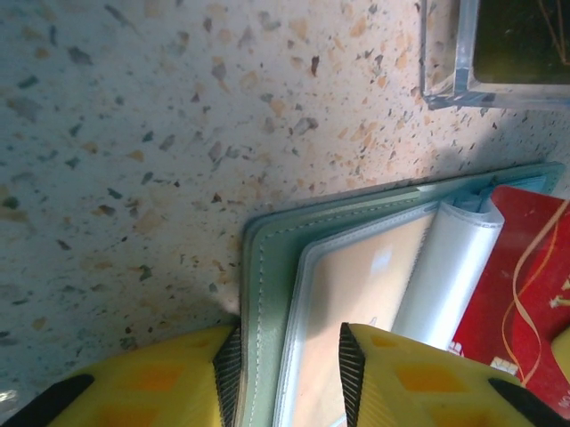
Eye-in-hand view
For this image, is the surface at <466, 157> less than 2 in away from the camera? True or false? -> false
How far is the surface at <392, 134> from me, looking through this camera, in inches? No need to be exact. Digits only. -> 4
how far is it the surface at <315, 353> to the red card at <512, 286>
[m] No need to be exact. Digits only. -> 0.08
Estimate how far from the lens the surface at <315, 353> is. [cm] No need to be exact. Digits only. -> 10
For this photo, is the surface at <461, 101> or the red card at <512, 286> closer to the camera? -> surface at <461, 101>
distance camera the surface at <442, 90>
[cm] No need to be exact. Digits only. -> 9
